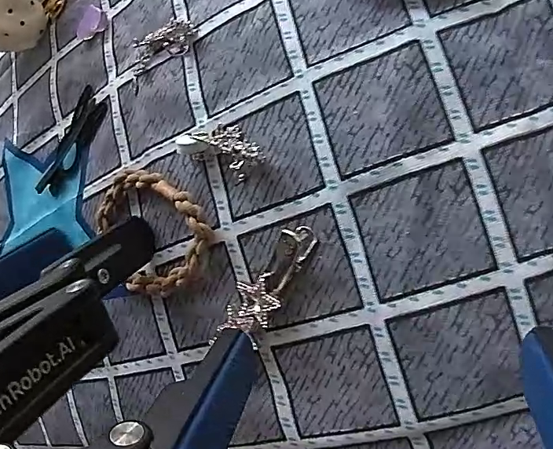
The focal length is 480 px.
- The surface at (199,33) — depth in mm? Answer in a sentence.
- From the viewpoint of this photo, the surface at (199,33) is 179 millimetres away.
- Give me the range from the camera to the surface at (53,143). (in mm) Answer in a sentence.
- Relative to the camera, the surface at (53,143) sits at a depth of 226 millimetres.
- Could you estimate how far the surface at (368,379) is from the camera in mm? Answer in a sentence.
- The surface at (368,379) sits 147 millimetres from the camera.
